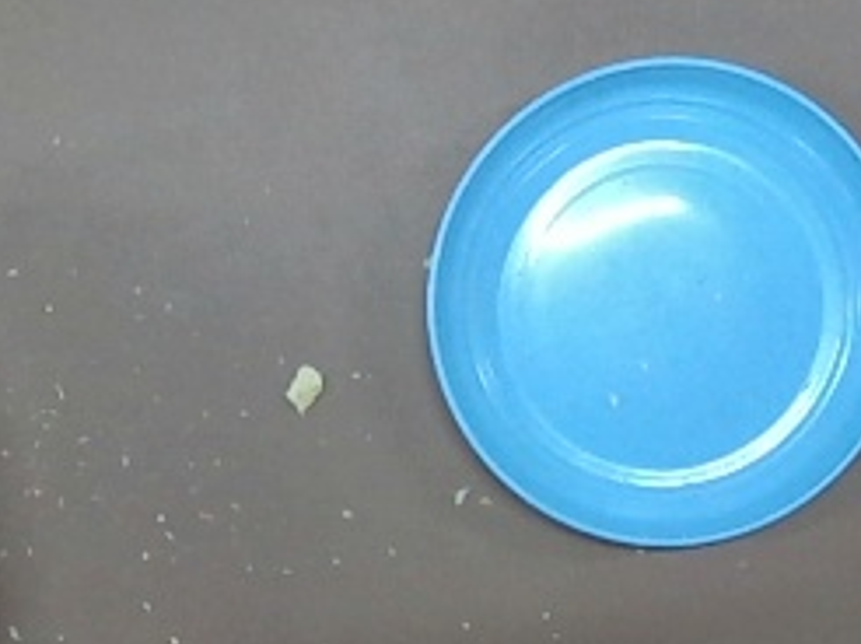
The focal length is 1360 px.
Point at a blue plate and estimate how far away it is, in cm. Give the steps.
Position in the image: (673, 257)
Edges: (670, 61), (670, 544)
Size in pixels = 544 - 61 = 483 px
True size ≈ 19.9 cm
Depth = focal length × true size / size in pixels = 1360 × 19.9 / 483 = 56.0 cm
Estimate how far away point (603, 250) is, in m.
0.568
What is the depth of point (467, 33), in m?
0.569
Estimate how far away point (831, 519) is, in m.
0.588
